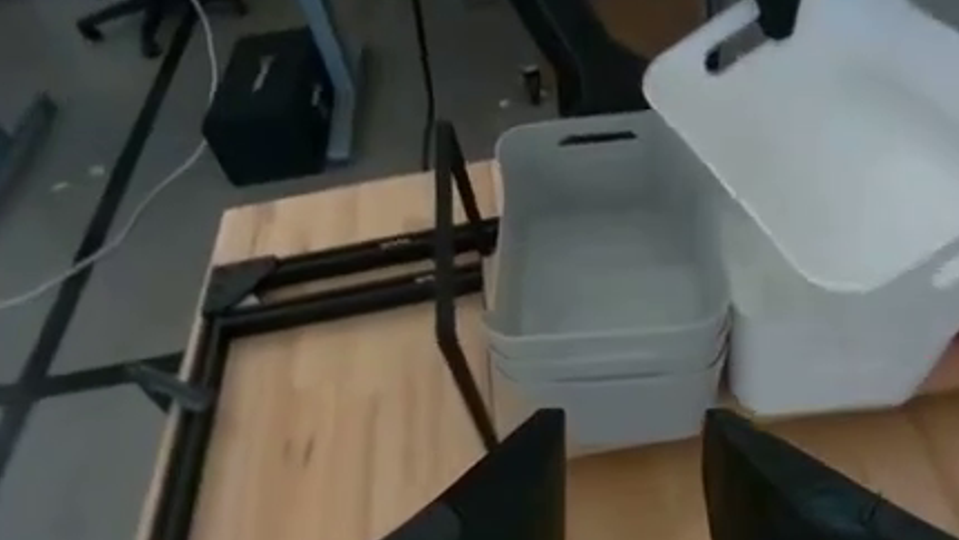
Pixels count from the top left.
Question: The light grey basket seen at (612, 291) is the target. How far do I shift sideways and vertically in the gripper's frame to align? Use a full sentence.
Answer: The sideways and vertical offset from the gripper's axis to the light grey basket seen at (612, 291) is 1.3 cm right and 11.2 cm down.

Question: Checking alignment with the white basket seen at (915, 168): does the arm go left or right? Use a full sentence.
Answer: To grasp the white basket seen at (915, 168), the jaws have to slide right.

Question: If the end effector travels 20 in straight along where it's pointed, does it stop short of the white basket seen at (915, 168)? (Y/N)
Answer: N

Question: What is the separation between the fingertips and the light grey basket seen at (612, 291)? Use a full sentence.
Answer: The gap from the gripper tips to the light grey basket seen at (612, 291) is around 44.9 cm.

